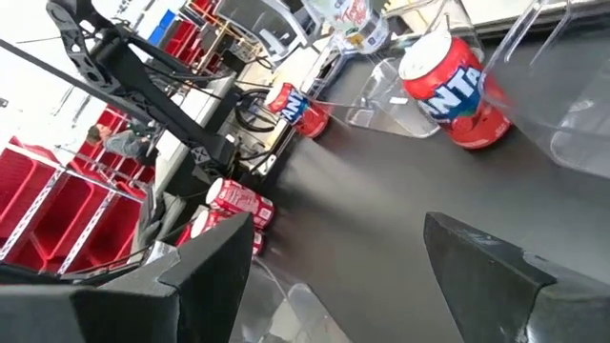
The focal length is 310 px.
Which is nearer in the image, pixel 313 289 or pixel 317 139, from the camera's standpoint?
pixel 313 289

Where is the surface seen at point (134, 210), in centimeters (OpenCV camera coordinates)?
(-133.8, 26.8, 234.7)

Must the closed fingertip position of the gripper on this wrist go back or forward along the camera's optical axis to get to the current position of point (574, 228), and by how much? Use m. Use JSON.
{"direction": "forward", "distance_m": 0.131}

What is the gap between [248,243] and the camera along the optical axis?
9.8cm

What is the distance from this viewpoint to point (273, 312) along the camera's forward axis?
18.20 inches

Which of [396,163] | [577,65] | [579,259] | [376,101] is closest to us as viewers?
[579,259]

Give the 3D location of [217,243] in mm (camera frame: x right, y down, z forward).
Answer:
(-23, 17, 78)

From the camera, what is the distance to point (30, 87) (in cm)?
386.1

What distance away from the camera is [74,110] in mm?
4155

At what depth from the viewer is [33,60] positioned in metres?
0.735

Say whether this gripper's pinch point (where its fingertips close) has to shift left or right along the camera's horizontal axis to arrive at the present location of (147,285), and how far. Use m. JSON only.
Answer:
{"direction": "left", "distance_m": 0.042}

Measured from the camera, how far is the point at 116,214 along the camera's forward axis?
2299mm

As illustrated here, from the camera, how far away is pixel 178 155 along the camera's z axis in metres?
0.977

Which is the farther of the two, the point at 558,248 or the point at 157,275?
the point at 558,248

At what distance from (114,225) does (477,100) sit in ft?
8.694

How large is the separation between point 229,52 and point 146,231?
17.196 feet

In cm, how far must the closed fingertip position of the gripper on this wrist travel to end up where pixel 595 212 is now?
24.2

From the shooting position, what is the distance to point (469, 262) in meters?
0.081

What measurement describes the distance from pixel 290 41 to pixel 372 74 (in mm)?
2344

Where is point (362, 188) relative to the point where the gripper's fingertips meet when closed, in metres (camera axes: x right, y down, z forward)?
(0.067, 0.001, 0.349)

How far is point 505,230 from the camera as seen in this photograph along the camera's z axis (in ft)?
0.909

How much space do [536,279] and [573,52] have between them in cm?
36.4

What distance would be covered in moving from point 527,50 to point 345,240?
12.58 inches

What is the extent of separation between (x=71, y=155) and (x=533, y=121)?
9.421 feet

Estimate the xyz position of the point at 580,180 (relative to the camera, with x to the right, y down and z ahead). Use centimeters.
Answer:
(22.2, 0.5, 25.2)

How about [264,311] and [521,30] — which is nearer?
[521,30]

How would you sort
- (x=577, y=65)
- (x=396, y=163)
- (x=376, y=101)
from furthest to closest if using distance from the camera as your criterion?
(x=376, y=101), (x=396, y=163), (x=577, y=65)
